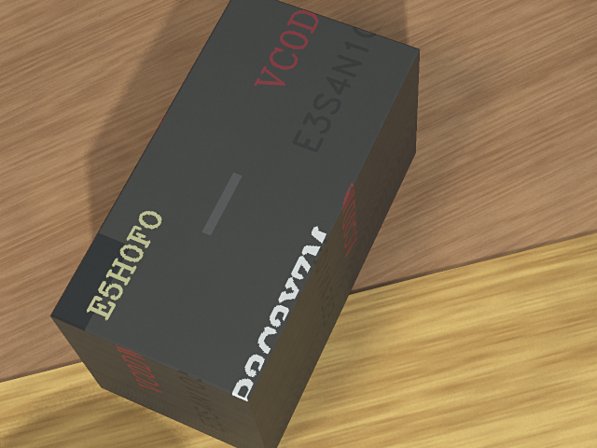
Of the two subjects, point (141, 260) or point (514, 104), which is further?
point (514, 104)

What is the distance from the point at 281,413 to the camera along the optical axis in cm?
41.4

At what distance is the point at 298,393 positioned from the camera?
0.43m

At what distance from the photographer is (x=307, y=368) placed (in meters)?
0.43

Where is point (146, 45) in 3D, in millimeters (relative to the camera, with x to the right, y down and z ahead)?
(-64, -75, 510)

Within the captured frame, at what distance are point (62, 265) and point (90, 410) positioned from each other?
0.06 metres

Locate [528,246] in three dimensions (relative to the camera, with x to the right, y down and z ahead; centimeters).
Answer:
(8.7, 0.9, 45.9)

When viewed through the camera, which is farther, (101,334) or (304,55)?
(304,55)

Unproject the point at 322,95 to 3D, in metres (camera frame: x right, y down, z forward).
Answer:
(0.008, -0.043, 0.403)

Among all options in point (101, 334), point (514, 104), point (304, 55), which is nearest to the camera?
point (101, 334)

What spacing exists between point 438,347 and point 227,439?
84mm

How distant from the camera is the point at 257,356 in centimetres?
36.6

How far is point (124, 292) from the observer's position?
378 millimetres

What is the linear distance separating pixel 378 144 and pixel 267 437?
0.344 ft

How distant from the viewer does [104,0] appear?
1.710 ft

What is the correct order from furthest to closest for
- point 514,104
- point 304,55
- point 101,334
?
point 514,104 → point 304,55 → point 101,334

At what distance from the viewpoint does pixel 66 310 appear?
37.7 cm

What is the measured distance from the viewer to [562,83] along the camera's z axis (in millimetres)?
488

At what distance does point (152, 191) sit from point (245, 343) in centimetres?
6.1

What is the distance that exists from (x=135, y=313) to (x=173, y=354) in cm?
1.9

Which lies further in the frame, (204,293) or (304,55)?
(304,55)

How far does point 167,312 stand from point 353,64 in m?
0.11

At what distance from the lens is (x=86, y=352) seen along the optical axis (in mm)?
401
